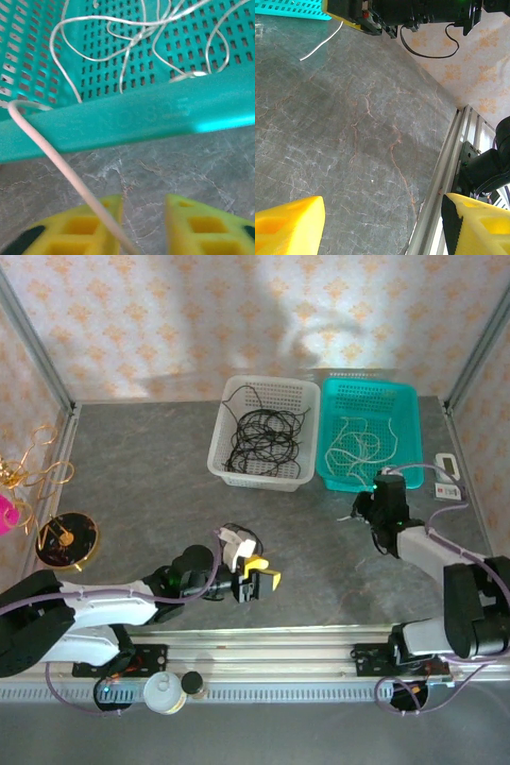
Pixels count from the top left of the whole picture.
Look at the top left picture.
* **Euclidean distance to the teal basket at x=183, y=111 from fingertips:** 54 millimeters.
